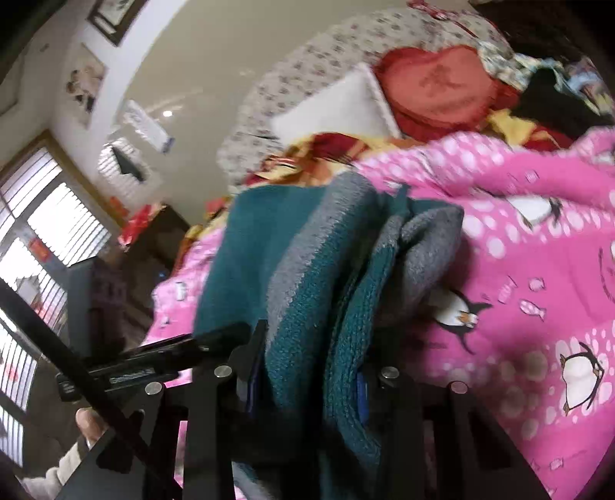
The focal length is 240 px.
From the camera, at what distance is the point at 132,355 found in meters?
0.108

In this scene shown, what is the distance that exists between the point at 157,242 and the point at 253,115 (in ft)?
5.942

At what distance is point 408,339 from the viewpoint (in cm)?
16.7

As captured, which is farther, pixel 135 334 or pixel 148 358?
pixel 135 334

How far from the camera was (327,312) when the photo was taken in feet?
0.307

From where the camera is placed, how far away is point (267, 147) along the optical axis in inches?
32.93

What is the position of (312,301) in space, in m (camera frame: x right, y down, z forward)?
(0.004, 0.015, 0.093)

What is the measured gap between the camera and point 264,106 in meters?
0.751

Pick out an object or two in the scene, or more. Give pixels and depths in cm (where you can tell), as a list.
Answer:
- red heart-shaped cushion (434, 89): 41.6 cm
- pink penguin-print blanket (538, 307)

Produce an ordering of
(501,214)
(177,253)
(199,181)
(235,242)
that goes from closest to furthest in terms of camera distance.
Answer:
(501,214)
(235,242)
(199,181)
(177,253)

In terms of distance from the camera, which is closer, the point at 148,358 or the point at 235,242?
the point at 148,358

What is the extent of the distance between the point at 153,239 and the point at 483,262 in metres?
2.034

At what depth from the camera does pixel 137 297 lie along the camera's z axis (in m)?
1.433

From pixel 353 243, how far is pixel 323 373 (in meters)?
0.057

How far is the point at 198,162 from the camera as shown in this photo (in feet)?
4.442

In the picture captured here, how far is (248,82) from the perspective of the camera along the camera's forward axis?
0.885 m

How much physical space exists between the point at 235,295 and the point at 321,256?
9.8 cm

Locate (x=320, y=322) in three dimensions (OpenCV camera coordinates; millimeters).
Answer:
(7, 23, 91)
